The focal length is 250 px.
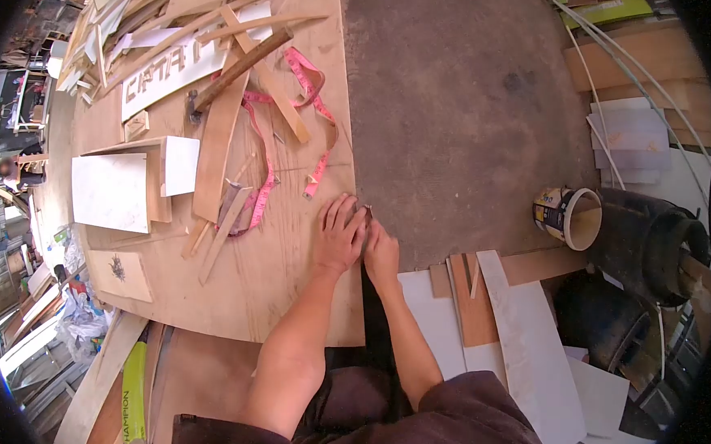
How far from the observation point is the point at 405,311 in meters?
0.43

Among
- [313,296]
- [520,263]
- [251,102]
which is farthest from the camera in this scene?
[520,263]

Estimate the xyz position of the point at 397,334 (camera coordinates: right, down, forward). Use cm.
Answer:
(7.7, 20.9, 42.3)

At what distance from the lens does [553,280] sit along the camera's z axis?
106.6 cm

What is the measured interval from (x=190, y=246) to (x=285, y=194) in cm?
30.5

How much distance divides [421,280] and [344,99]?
42.04 inches

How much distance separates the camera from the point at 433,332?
1080 mm

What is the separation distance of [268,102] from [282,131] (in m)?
0.07

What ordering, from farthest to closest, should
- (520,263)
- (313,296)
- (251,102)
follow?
(520,263) > (251,102) > (313,296)

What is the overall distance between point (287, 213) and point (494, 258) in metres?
1.19

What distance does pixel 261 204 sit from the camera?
0.50 metres

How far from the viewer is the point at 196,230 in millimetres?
516

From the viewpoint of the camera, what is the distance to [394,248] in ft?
1.58

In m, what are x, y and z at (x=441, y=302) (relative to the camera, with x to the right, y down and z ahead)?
(0.439, 0.415, 1.175)

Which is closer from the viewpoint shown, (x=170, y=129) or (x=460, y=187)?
(x=170, y=129)

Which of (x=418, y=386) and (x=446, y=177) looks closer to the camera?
(x=418, y=386)

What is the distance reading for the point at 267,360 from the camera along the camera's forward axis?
219 millimetres

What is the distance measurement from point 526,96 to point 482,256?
1.06 metres

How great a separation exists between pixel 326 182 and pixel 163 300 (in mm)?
642

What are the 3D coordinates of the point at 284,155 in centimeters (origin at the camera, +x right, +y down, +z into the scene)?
(-14.5, -13.5, 48.0)

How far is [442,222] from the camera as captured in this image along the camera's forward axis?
1.29m

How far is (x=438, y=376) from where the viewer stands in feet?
1.20

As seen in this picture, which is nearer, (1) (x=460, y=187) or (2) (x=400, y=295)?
(2) (x=400, y=295)
